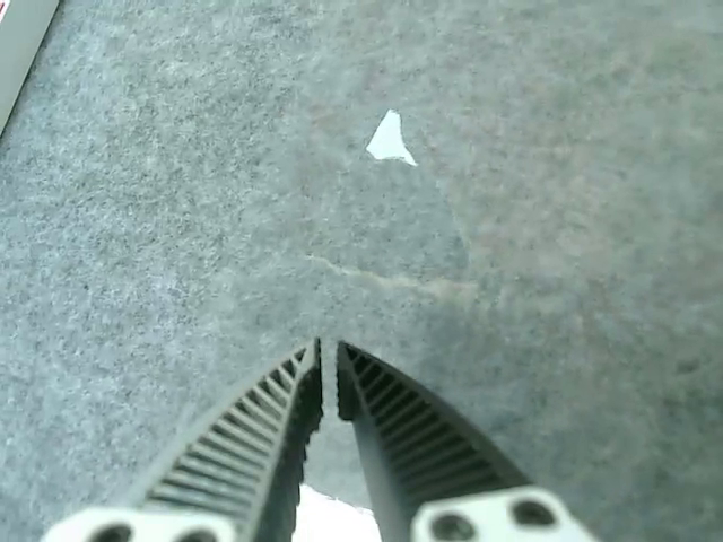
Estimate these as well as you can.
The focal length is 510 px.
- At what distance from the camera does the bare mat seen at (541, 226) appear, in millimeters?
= 167
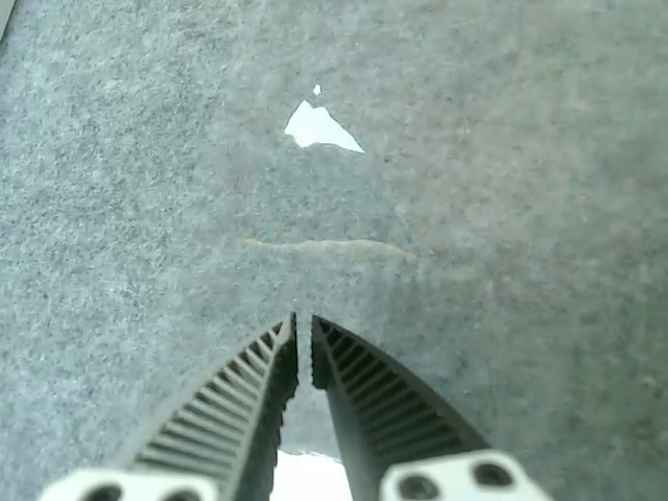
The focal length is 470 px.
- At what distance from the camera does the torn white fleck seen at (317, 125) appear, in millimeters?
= 191
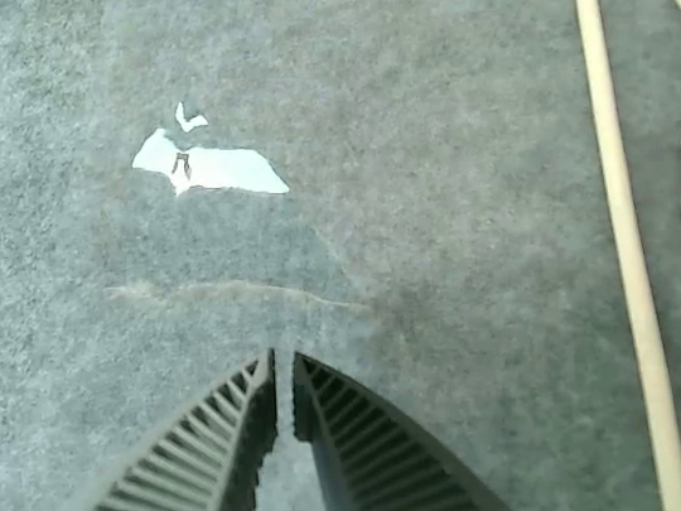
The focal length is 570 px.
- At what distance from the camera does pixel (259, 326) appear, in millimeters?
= 175
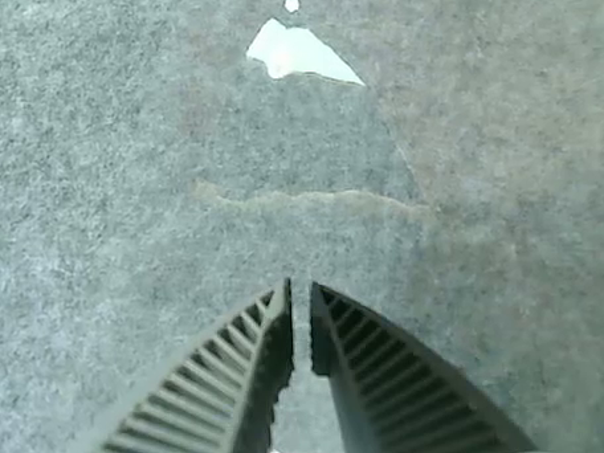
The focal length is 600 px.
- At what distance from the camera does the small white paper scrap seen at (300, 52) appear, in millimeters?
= 191
